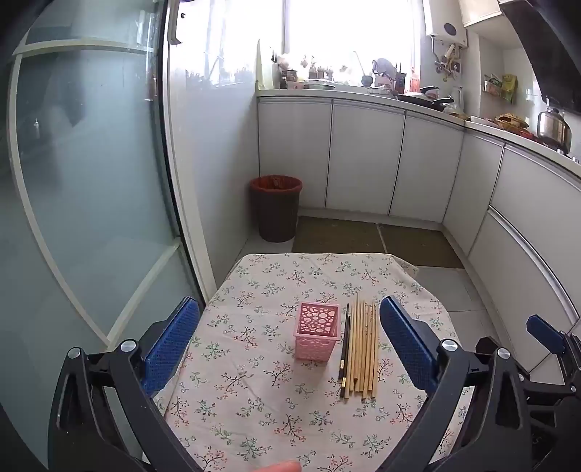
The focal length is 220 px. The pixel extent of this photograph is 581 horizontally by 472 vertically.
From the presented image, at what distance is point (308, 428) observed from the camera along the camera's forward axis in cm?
27.3

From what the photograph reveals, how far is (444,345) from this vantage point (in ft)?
0.198

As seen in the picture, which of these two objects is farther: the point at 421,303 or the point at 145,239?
the point at 421,303

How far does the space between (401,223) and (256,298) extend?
113.8cm

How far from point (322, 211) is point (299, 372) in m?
1.086

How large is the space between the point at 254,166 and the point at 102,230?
102.6 cm

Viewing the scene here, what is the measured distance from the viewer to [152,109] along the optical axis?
27.2 centimetres

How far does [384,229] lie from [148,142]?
131.1 cm

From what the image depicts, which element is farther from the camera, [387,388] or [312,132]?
[312,132]

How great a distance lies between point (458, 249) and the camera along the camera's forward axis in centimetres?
105.2

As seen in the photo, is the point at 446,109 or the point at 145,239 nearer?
the point at 145,239

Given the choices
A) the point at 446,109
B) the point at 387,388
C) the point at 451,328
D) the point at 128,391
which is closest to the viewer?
the point at 128,391

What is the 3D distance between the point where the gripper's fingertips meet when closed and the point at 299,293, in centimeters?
42.8

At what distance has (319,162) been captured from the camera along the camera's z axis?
1186 millimetres

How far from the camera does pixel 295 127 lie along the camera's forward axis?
1.098 m

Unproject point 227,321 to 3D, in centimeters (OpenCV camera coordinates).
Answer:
(-14.1, 18.8, 46.8)

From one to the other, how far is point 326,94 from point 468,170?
87.9 cm

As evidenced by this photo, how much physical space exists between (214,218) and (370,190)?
34.63 inches

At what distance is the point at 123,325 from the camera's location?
0.235m

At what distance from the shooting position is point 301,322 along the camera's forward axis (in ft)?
1.413

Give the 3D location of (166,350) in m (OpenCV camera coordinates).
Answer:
(-0.050, 0.045, 0.072)

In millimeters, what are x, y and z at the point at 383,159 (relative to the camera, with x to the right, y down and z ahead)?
(511, -434, 1107)

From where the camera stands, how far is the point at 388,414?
0.916 feet

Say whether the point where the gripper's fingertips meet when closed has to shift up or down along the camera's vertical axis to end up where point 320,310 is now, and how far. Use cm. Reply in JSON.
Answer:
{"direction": "down", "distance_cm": 9.9}

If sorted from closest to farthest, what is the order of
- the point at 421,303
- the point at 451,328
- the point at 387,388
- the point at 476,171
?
the point at 387,388 → the point at 451,328 → the point at 421,303 → the point at 476,171

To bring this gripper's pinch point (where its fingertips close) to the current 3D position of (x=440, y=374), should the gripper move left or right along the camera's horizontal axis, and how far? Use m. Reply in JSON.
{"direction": "right", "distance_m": 0.049}

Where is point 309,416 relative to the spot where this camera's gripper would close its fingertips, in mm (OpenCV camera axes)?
(32, 271, 162)
